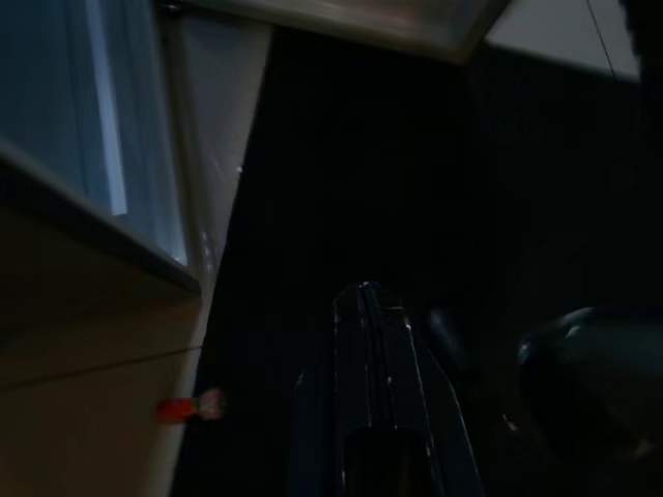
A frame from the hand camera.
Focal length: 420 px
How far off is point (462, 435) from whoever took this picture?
6.4 centimetres.

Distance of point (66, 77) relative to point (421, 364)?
43.8 centimetres.

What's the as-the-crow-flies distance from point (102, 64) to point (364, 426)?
42.9 centimetres.

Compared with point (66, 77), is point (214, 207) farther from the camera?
Yes.

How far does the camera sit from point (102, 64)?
37.9 centimetres.

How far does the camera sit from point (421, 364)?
7.4 centimetres.

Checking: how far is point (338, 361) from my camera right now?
7.6 centimetres.

